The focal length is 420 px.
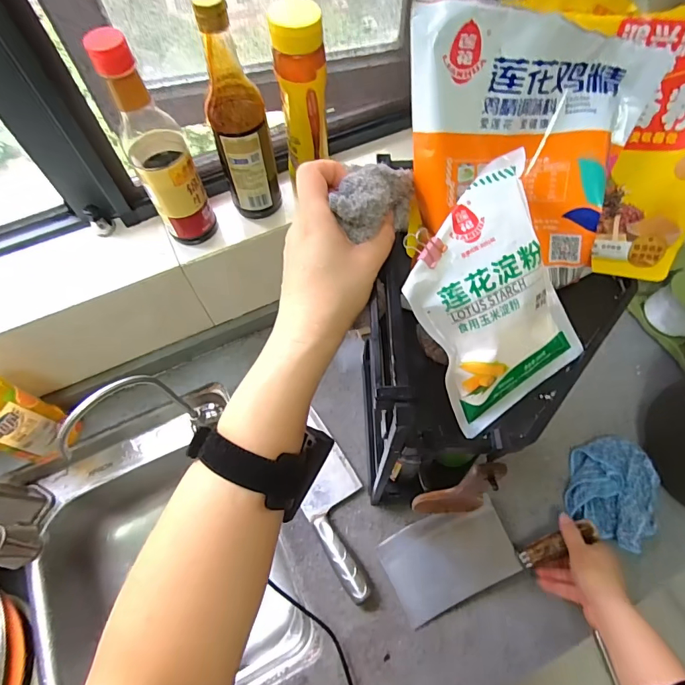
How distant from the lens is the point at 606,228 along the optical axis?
0.349 m

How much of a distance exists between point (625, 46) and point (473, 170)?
0.121m

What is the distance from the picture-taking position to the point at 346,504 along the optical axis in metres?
0.598

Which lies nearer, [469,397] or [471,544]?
[469,397]

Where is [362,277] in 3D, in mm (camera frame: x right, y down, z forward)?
(14, -44, 287)

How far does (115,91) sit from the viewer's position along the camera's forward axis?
1.292 feet

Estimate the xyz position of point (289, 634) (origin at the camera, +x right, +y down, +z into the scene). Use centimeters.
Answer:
(-7.1, 38.9, 56.6)

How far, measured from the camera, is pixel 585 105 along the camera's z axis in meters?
0.293

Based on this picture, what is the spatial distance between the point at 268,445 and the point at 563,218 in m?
0.266

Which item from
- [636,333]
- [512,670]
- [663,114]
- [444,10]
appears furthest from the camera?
[636,333]

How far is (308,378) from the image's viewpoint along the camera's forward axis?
27.3 centimetres

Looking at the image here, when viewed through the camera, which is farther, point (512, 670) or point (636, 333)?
point (636, 333)

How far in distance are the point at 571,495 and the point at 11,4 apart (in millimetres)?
811

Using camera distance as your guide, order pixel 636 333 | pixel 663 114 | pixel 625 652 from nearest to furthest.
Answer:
pixel 663 114 < pixel 625 652 < pixel 636 333

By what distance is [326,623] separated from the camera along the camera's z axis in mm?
537

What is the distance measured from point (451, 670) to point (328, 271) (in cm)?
51.6

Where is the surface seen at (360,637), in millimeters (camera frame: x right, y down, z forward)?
(23, 366, 525)

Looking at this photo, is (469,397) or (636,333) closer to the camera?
(469,397)

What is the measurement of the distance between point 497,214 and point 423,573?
46.8cm

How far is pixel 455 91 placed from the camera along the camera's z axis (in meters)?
0.275

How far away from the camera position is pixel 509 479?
1.976ft

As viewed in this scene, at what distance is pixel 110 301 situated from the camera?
62.4 cm

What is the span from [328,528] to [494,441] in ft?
1.143
